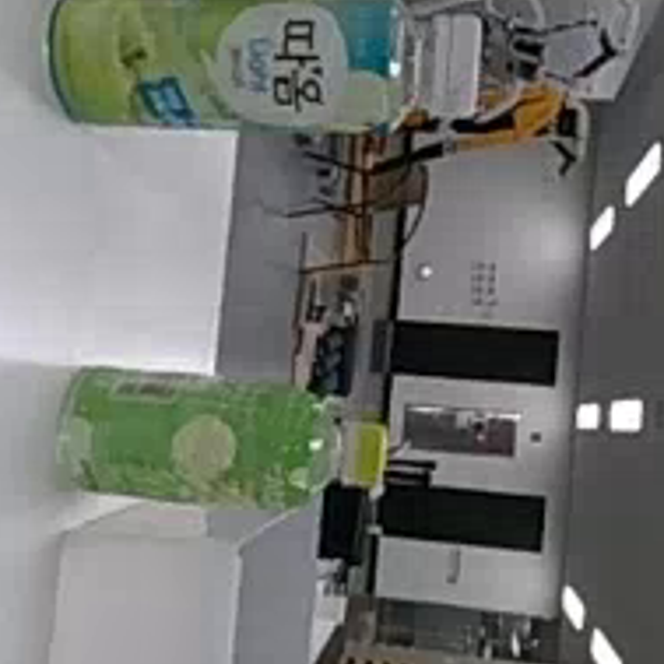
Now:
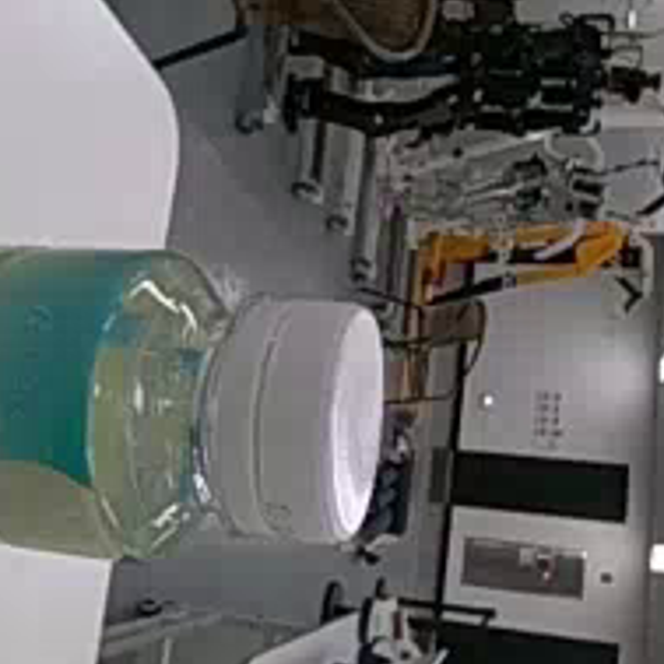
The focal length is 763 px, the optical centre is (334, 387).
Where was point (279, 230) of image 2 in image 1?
hidden
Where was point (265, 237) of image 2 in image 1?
hidden
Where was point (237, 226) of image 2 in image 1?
hidden
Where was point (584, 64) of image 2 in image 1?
out of view
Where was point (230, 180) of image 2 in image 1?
hidden
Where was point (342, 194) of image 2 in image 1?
hidden
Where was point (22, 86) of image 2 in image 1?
out of view
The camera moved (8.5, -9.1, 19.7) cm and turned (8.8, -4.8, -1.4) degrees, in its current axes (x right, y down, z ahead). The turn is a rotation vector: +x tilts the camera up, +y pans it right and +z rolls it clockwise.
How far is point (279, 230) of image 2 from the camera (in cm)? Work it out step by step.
Same point in image 1: hidden, so can't triangulate
Depth ≈ 315.8 cm
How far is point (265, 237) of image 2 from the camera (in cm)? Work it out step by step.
Same point in image 1: hidden, so can't triangulate
Depth ≈ 302.2 cm
